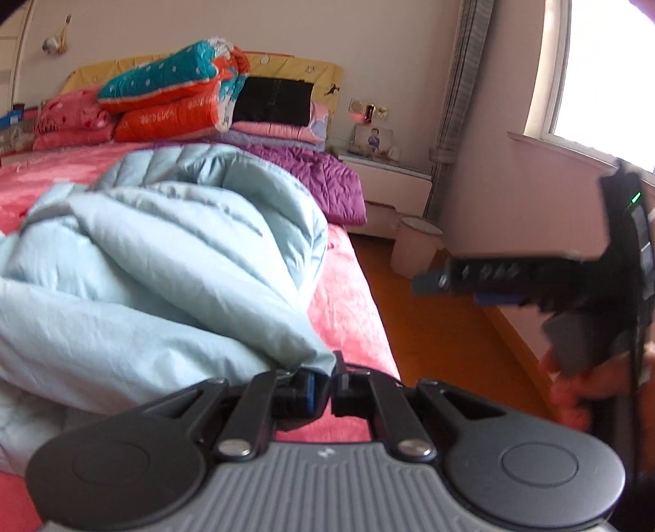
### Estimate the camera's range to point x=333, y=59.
1488 millimeters

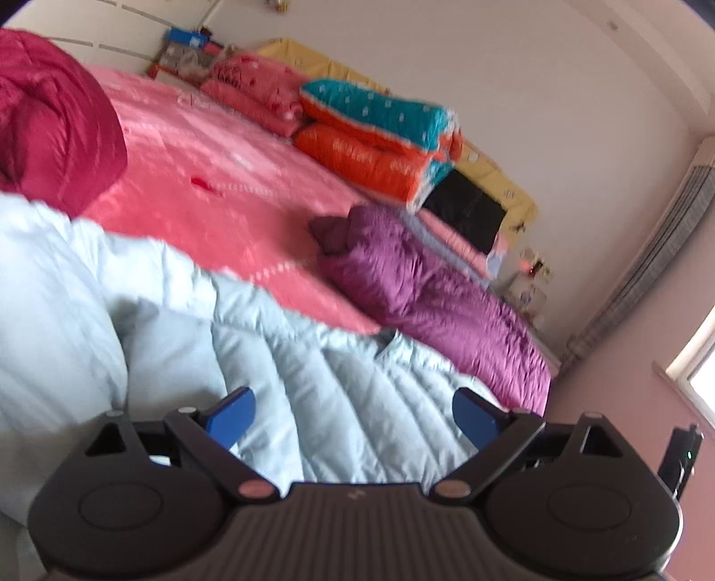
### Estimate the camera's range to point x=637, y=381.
1149 millimeters

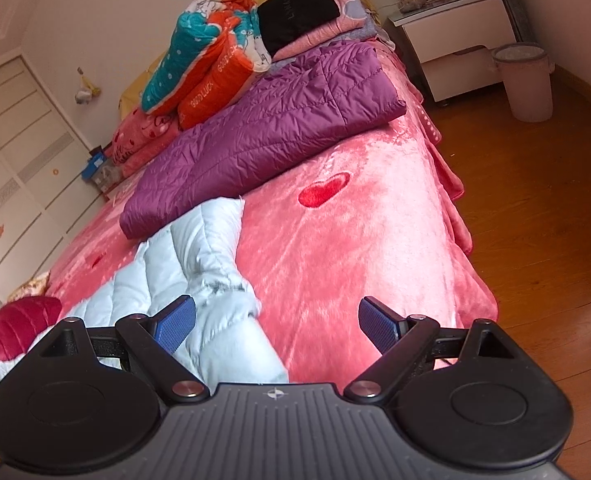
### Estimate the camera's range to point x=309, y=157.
404 millimeters

